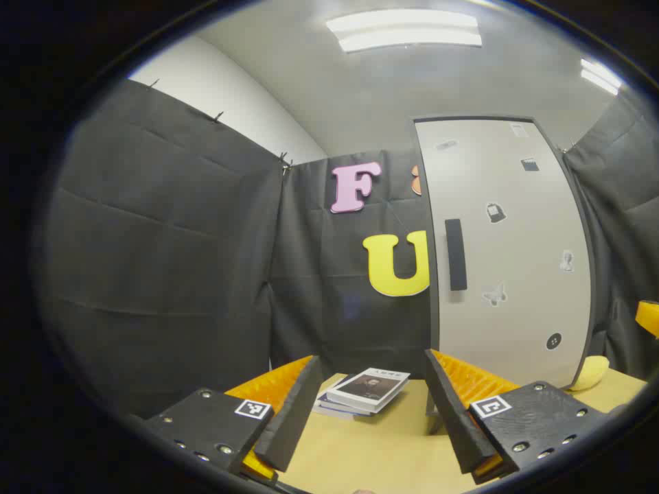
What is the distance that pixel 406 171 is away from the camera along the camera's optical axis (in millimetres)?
1114

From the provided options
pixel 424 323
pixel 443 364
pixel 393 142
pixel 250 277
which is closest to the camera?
pixel 443 364

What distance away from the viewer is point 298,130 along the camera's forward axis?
2148 millimetres

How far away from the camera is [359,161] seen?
1.251 metres

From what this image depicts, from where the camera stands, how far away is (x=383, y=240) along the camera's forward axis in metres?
1.014

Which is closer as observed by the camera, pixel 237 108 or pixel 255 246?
pixel 255 246

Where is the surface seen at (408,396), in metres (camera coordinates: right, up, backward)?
(0.257, -0.631, -0.594)

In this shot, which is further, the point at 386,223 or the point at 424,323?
the point at 386,223

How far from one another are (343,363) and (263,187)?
3.755 feet

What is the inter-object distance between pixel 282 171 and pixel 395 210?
81.5 cm

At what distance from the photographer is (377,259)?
995 millimetres

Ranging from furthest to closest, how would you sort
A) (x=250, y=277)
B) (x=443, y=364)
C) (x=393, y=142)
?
(x=393, y=142), (x=250, y=277), (x=443, y=364)

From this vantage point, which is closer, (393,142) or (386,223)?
(386,223)

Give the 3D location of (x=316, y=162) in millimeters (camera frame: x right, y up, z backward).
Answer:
(-107, 630, -1349)

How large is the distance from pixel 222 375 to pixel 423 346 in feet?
2.959

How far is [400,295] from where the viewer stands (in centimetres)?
90.6

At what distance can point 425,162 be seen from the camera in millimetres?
477

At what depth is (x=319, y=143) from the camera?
262.2cm

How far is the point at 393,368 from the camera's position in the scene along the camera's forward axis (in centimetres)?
84.5

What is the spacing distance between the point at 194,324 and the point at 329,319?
618 mm

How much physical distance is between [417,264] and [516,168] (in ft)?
2.100

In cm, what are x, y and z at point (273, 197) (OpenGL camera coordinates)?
(-34.1, 32.7, -125.3)
